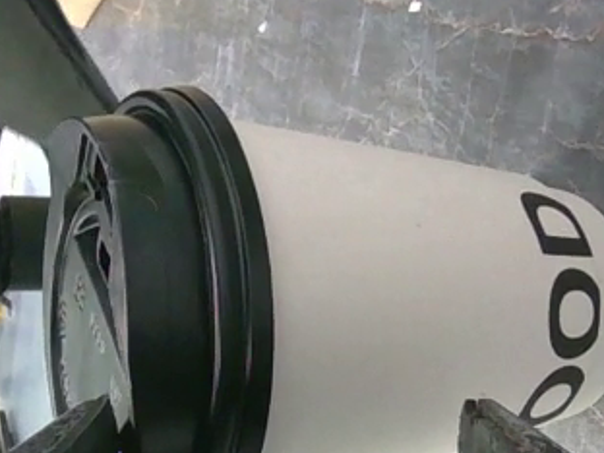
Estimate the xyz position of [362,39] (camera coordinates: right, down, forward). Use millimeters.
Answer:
(21, -64, 301)

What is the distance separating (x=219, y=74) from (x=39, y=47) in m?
0.199

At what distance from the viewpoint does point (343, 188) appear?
14.8 cm

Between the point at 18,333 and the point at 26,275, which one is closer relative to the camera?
the point at 26,275

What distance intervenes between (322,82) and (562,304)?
0.174 metres

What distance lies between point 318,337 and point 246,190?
0.026 metres

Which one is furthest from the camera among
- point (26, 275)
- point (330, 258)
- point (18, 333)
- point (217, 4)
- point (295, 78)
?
point (18, 333)

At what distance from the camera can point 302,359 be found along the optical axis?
133 millimetres

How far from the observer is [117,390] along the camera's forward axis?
13.4cm

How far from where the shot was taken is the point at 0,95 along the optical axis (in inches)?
9.00

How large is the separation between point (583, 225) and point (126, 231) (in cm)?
11.0

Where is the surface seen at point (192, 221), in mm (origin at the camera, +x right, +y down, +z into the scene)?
(-17, 0, 132)

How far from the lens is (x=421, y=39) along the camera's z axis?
0.889ft

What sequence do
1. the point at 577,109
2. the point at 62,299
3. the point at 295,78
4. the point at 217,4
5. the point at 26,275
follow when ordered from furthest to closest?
the point at 26,275 → the point at 217,4 → the point at 295,78 → the point at 577,109 → the point at 62,299

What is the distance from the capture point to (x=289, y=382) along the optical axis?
5.19 inches

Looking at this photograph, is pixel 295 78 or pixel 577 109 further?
pixel 295 78

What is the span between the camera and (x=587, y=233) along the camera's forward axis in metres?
0.190

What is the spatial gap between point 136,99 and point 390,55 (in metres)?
0.148

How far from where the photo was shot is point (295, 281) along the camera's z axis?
0.436 ft

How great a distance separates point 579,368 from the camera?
0.183 meters

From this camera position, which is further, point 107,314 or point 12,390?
point 12,390

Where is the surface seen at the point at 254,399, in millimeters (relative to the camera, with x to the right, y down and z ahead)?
(-7, 27, 128)

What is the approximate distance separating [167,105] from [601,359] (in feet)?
0.369
